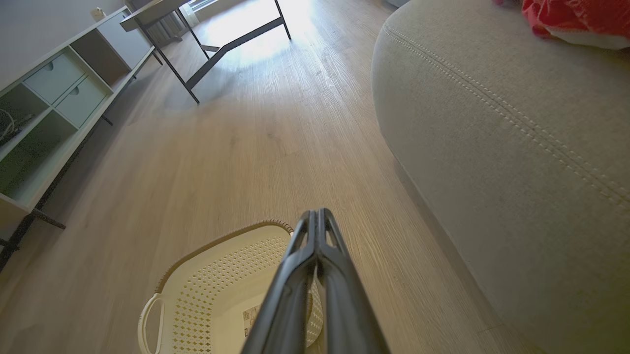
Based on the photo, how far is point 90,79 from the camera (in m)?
1.40

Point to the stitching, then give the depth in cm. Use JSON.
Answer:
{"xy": [508, 118], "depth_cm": 20.4}

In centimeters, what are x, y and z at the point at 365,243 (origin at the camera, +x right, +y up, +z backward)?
(11.0, -14.9, -53.6)

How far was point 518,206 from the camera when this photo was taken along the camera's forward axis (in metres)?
0.20

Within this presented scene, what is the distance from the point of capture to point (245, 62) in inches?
60.38

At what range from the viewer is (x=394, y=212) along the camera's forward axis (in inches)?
22.09

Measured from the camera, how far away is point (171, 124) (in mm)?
1321

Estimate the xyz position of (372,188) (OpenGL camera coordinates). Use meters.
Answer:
(0.146, -0.032, -0.621)

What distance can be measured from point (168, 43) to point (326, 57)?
8.599 feet

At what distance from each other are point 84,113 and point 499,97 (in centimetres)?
182.3

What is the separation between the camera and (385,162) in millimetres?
663

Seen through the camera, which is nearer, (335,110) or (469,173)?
(469,173)

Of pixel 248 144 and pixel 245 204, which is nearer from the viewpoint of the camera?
pixel 245 204

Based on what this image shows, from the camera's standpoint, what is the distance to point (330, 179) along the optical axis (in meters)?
0.69

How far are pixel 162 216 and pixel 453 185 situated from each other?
2.963 ft

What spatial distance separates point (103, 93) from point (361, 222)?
5.882 feet

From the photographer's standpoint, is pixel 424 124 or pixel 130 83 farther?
pixel 130 83

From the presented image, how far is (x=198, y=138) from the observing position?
1113 mm
